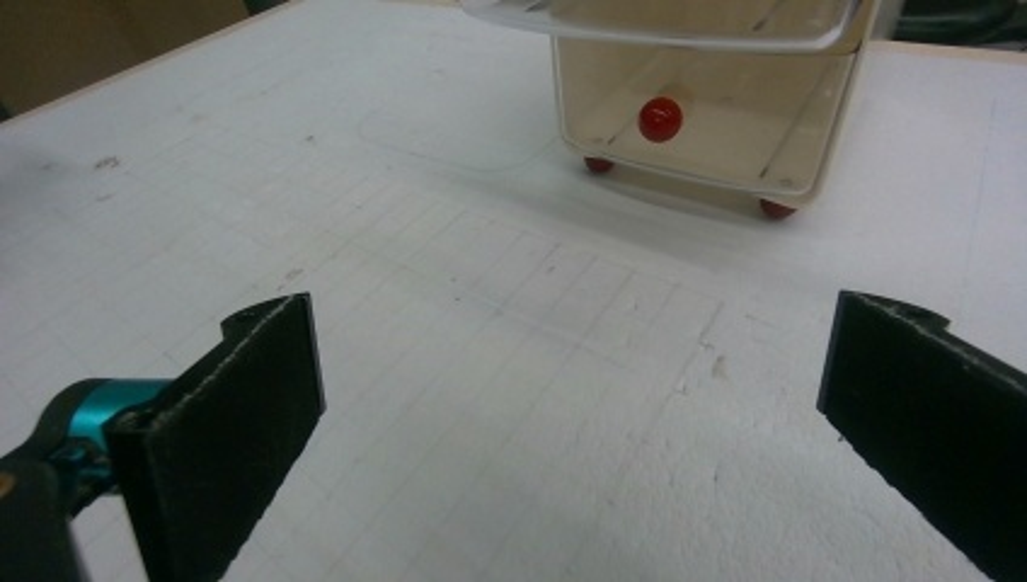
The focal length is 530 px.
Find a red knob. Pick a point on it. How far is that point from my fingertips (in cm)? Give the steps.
Where the fingertips would meet: at (554, 321), depth ≈ 11.2 cm
Red knob: at (660, 117), depth ≈ 20.5 cm
Forward = object depth - fingertip depth = 20.5 - 11.2 = 9.3 cm
Right of the fingertips ≈ 4.9 cm
Down from the fingertips ≈ -7.4 cm
Total distance = √(forward² + right² + down²) = √(9.3² + 4.9² + (-7.4)²) = 12.9 cm
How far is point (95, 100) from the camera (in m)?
0.482
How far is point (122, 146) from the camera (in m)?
0.399
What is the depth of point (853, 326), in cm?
8.5
